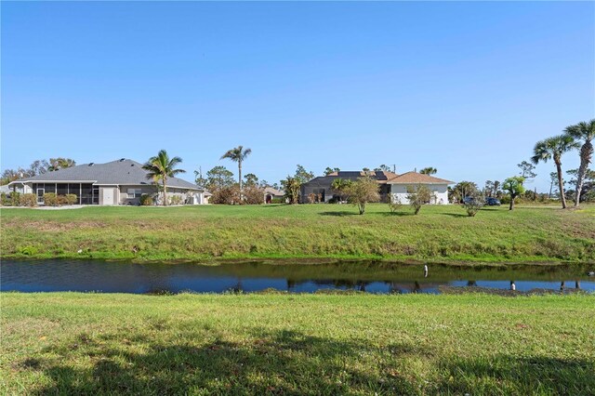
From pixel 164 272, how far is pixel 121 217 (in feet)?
44.9

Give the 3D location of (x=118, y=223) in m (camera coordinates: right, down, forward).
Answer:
(-14.65, 2.09, 29.16)

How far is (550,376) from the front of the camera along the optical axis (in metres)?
4.13

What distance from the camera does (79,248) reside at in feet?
82.5

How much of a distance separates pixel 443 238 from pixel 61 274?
24781 millimetres

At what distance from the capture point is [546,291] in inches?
637

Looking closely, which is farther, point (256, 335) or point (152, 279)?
point (152, 279)

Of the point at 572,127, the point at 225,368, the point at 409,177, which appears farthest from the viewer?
the point at 409,177

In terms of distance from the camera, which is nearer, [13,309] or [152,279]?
[13,309]

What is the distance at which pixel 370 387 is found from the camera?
3.91 meters

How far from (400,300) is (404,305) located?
166cm

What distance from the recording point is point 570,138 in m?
42.5

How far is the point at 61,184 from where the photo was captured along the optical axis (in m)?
47.2

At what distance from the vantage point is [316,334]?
6.11 m

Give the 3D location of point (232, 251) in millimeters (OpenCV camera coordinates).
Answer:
(-4621, 3823, 25469)

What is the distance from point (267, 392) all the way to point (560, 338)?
5.06m

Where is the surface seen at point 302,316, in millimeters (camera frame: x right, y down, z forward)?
(116, 2699, 8109)

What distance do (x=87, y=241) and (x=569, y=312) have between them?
27861 millimetres

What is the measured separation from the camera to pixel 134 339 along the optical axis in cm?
573

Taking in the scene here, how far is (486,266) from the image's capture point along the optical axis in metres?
22.6

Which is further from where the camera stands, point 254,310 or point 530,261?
point 530,261

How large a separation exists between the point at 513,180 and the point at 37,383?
45.3 metres

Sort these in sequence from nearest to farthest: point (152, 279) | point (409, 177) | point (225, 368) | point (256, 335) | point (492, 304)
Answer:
1. point (225, 368)
2. point (256, 335)
3. point (492, 304)
4. point (152, 279)
5. point (409, 177)
